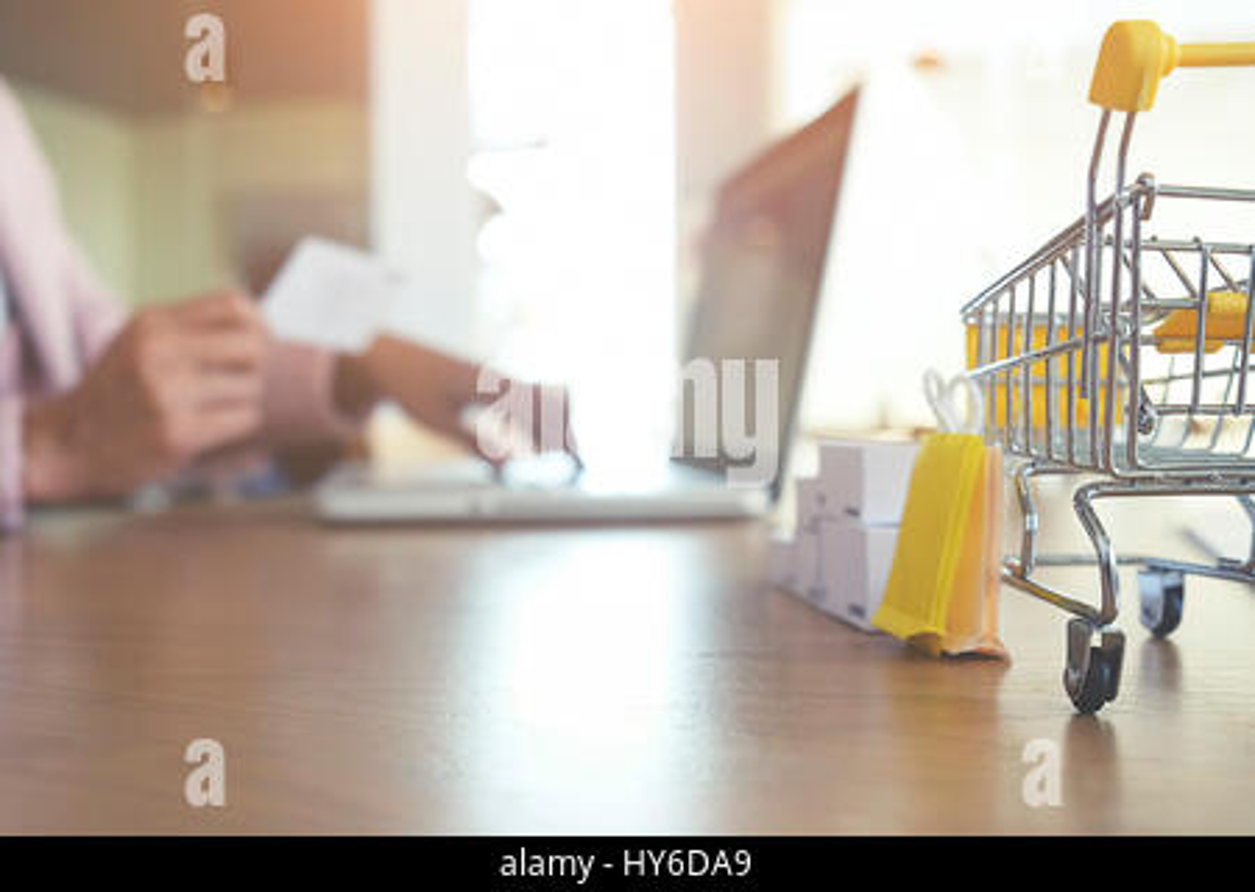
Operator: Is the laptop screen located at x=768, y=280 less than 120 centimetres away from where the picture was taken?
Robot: yes
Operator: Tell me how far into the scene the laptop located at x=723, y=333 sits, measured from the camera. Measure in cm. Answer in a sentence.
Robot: From where the picture was taken, the laptop located at x=723, y=333 is about 70.3 centimetres away.
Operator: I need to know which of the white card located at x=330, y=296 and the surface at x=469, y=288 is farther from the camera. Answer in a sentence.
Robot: Of the two, the white card located at x=330, y=296 and the surface at x=469, y=288, the farther is the surface at x=469, y=288.
